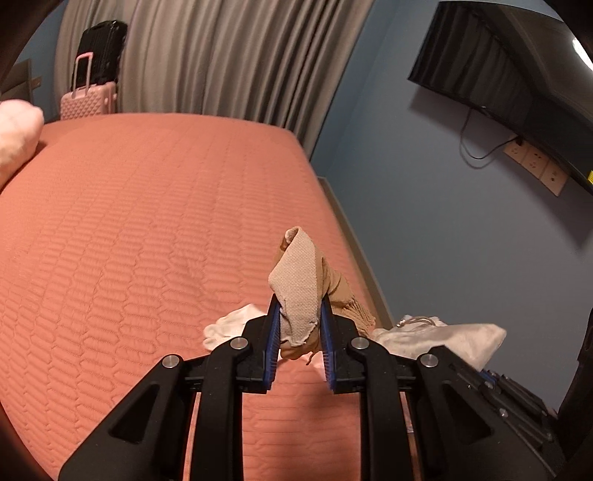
pixel of the crumpled tan knitted cloth: 300,281
larger camera distance the point at 206,89 or the white crumpled tissue @ 234,326: point at 206,89
